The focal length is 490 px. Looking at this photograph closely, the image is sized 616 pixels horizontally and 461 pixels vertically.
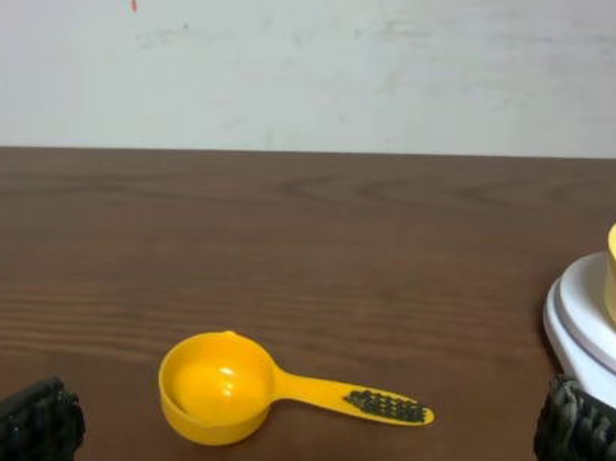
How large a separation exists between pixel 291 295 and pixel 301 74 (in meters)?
0.298

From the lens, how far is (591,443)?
0.077 metres

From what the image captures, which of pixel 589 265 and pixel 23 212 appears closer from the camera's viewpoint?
pixel 589 265

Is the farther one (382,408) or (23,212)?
(23,212)

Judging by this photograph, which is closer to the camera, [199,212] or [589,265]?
[589,265]

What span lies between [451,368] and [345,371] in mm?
69

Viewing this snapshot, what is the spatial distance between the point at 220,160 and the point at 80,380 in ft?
1.117

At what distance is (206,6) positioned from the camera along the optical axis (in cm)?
53.4

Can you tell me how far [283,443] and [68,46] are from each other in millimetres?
509

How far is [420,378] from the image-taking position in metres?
0.307

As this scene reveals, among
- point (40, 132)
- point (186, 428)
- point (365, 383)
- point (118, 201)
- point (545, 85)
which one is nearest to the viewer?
point (186, 428)

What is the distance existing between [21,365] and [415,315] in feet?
0.874

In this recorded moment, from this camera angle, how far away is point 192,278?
393 mm

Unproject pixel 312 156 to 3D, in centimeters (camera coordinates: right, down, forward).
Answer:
(0.6, -9.0, 60.3)

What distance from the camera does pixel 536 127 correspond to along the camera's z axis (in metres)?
0.590

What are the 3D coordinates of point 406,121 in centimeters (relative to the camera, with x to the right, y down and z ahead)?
(11.9, -13.1, 59.2)

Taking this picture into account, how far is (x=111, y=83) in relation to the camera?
22.87 inches

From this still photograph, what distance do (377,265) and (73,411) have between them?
33.3 centimetres

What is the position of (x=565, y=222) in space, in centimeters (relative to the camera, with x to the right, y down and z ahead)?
(25.0, -0.7, 47.2)

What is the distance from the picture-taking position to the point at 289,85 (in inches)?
22.59

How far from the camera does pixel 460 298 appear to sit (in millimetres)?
374

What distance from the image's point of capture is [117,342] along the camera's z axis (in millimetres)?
330

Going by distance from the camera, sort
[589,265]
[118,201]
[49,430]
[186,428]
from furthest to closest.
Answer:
[118,201] > [589,265] > [186,428] > [49,430]
